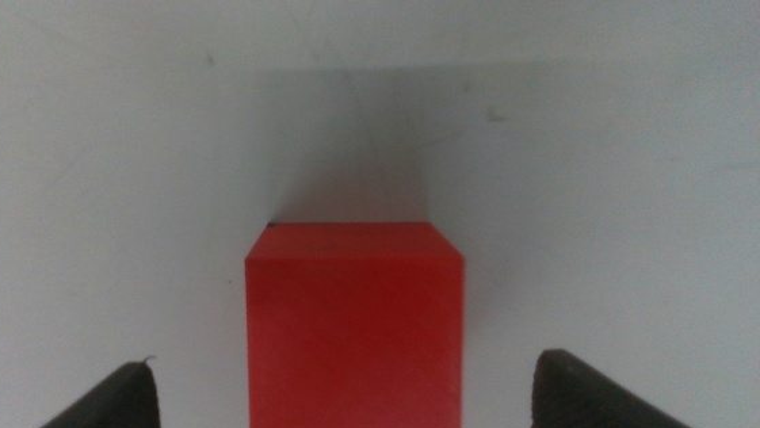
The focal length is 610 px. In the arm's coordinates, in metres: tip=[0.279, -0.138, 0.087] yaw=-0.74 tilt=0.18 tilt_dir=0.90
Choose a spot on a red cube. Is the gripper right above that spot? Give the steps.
Red cube: at (354, 343)
Going straight down, the gripper lands at: (351, 377)
Offset right in the image ~ 0.001 m
Offset up in the image ~ 0.008 m
Image right, in the arm's axes = (cos(yaw), sin(yaw)) = (cos(-0.74), sin(-0.74)) = (0.738, -0.674)
Image up, in the arm's axes = (-sin(yaw), cos(yaw)) = (0.674, 0.738)
Move = offset right * image right + offset up * image up = 0.001 * (0.738, -0.674) + 0.008 * (0.674, 0.738) = (0.006, 0.005) m
Target = tip + move = (0.279, -0.138) + (0.006, 0.005) = (0.285, -0.133) m
Distance to move = sqrt(0.006**2 + 0.005**2) = 0.008 m
Lined up (within 0.02 m)? 0.008 < 0.02, so yes
